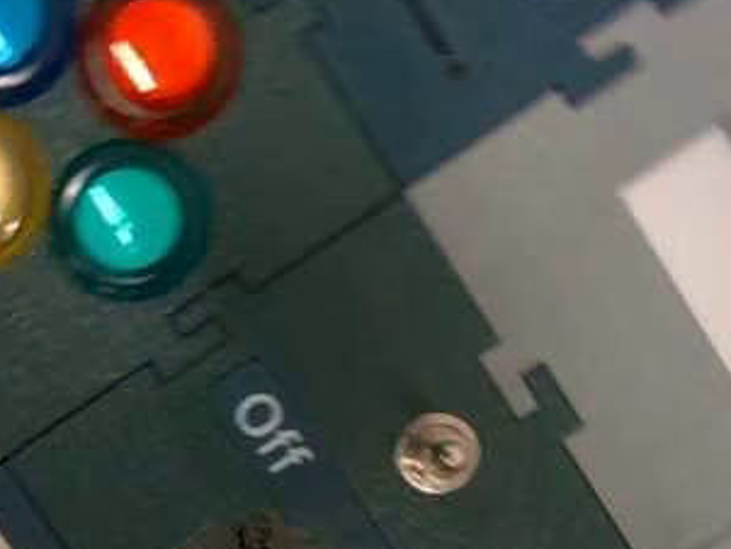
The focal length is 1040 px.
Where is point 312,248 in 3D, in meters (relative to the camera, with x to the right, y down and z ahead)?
(-0.012, -0.005, 0.214)

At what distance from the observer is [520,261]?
0.22 meters

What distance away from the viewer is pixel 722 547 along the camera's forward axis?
0.761ft

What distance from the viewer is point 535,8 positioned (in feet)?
0.72

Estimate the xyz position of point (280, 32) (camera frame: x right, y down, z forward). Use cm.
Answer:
(-1.8, -4.8, 21.1)

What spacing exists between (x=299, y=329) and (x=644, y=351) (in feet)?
0.24

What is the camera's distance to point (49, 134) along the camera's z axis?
204mm

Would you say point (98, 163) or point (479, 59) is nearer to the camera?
point (98, 163)

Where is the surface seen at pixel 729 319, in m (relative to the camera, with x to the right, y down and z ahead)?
(0.074, 0.010, 0.231)

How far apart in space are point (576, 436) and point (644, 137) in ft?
0.21

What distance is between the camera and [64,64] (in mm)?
202

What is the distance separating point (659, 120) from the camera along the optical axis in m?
0.23

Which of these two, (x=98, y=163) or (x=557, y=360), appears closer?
(x=98, y=163)

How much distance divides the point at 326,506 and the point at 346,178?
0.07 meters

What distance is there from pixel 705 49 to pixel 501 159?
4.6 cm

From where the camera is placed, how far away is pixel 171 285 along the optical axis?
208 mm

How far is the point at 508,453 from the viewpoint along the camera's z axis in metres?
0.22

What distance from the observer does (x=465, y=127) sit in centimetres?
21.9

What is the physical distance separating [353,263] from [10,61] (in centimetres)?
7.9

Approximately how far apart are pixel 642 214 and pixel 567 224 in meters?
0.02
